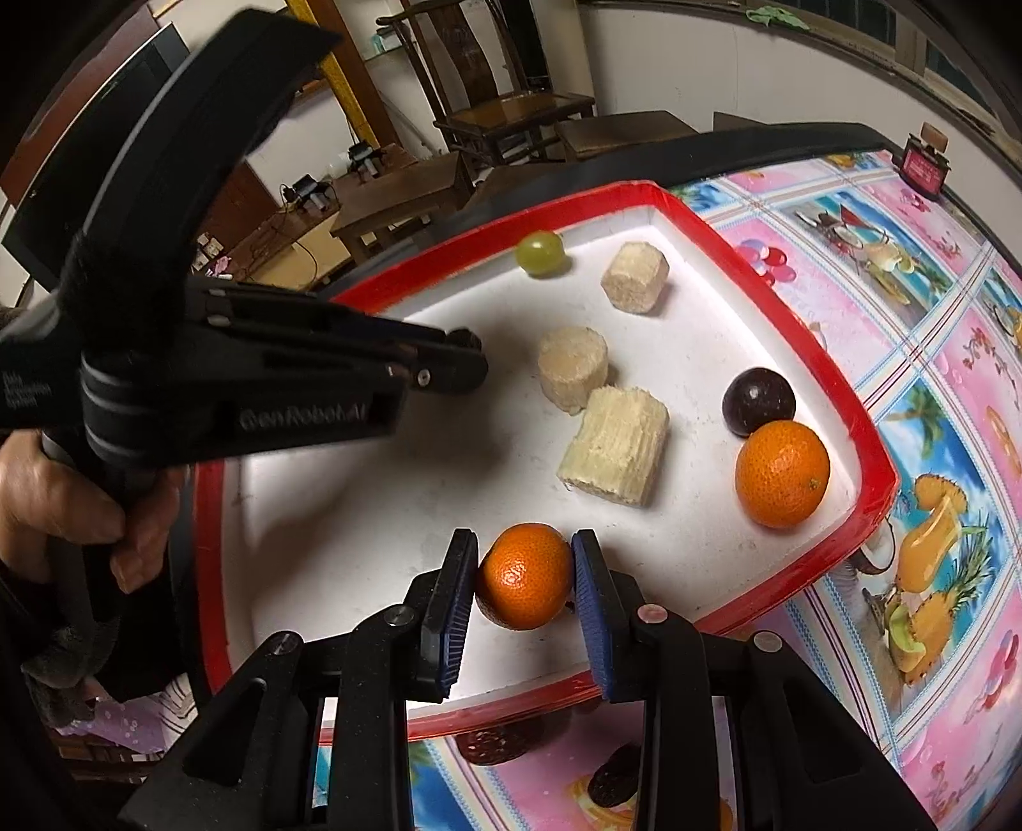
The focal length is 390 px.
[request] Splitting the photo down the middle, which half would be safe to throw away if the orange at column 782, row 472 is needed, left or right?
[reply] Left
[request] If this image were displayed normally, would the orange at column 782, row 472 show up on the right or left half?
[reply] Right
